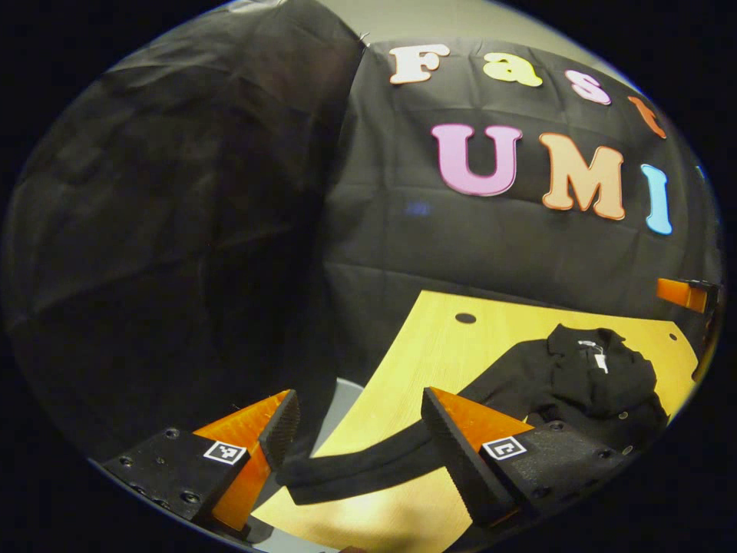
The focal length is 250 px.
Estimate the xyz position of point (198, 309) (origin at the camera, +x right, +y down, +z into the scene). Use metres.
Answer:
(-0.285, 0.063, 0.334)

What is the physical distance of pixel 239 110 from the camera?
11.56 inches

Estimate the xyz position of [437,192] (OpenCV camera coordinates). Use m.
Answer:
(0.236, -0.321, 0.753)

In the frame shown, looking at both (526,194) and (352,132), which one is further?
(352,132)

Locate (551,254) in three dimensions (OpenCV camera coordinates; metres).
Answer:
(0.609, -0.084, 0.638)

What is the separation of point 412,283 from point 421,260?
0.342 feet

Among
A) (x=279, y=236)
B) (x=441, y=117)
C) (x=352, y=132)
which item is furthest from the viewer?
(x=352, y=132)

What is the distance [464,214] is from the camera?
737 mm

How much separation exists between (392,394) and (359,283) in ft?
2.252

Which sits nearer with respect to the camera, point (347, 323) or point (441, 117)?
point (441, 117)

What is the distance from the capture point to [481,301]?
24.53 inches

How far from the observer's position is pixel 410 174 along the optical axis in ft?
2.552

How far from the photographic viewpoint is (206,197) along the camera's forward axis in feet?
1.010

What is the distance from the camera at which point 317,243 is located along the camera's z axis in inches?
34.20

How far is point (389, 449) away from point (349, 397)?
0.957m

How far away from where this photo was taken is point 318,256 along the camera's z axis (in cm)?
91.9

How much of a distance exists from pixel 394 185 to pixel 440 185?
0.166 m

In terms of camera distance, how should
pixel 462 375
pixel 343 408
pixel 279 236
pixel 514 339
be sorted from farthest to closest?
pixel 343 408
pixel 279 236
pixel 514 339
pixel 462 375

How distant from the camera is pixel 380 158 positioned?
80.3cm

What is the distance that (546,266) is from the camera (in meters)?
0.658

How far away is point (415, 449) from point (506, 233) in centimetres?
73.3

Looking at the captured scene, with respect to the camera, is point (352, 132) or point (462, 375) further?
point (352, 132)

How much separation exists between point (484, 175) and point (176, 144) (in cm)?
81.0
